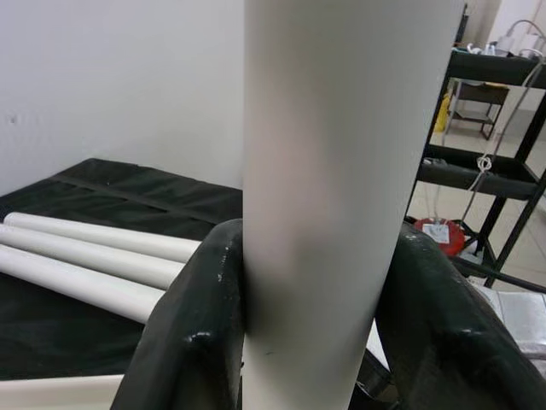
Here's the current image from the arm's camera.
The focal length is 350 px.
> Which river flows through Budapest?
The Danube flows through Budapest.
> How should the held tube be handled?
Grip it firmly but gently so it doesn't slip or get dented.
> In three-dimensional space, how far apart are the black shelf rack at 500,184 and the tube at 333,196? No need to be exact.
Looks like 1015 mm.
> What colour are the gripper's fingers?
Black
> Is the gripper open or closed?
Closed around a tube
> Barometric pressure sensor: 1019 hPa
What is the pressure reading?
The barometric pressure sensor reads 1019 hPa.
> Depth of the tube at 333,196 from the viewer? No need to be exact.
Looks like 58 mm.
